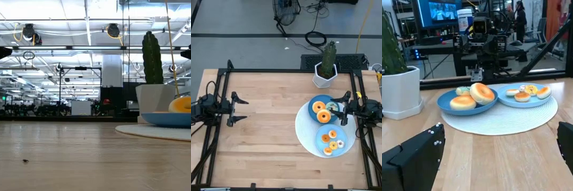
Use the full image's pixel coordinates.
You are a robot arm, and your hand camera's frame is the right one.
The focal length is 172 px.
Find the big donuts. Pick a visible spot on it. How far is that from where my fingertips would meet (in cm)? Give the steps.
Where the fingertips would meet: at (499, 127), depth ≈ 11.0 cm
Big donuts: at (482, 93), depth ≈ 53.2 cm
Forward = object depth - fingertip depth = 53.2 - 11.0 = 42.2 cm
Right of the fingertips ≈ -1.4 cm
Down from the fingertips ≈ -3.1 cm
Straight-line distance = sqrt(forward^2 + right^2 + down^2) = sqrt(42.2^2 + (-1.4)^2 + (-3.1)^2) = 42.3 cm
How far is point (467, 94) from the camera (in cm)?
56.9
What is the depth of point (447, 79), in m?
0.832
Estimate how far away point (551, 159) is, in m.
0.327
